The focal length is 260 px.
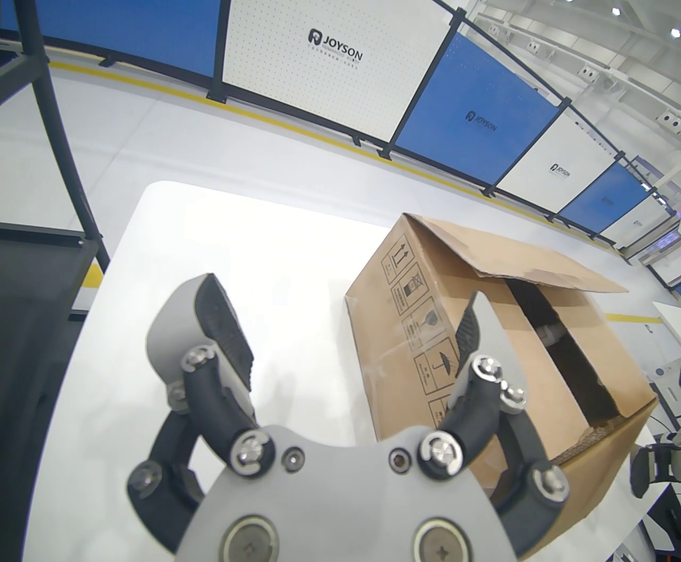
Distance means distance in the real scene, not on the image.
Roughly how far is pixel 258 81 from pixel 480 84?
177.5 cm

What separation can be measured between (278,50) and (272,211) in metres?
2.006

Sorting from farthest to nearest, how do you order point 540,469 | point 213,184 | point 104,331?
point 213,184 > point 104,331 > point 540,469

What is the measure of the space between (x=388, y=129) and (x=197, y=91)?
1.561 meters

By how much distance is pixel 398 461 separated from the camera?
2.34 inches

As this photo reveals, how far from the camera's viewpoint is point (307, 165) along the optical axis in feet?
5.916

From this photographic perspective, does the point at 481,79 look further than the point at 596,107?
No

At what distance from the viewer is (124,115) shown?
1.382 metres

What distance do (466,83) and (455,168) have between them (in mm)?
830

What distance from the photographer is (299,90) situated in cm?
192.1

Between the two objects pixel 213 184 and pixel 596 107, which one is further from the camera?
pixel 596 107

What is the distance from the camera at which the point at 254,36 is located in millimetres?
1626

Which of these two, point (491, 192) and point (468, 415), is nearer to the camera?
point (468, 415)

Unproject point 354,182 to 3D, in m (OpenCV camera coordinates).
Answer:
(0.051, -0.749, 1.927)

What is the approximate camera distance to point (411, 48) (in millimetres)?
1772

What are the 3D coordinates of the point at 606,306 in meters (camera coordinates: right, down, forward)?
(2.765, 0.276, 2.541)

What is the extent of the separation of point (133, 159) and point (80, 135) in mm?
300

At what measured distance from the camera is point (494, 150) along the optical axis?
253.4 cm

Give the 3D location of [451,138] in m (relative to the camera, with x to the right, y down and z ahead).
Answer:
(0.992, -1.362, 2.393)

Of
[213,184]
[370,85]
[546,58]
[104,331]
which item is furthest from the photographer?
[546,58]

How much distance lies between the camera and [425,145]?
2.426 m

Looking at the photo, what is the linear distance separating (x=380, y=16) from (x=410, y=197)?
4.110 ft

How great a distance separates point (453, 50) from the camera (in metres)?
1.801
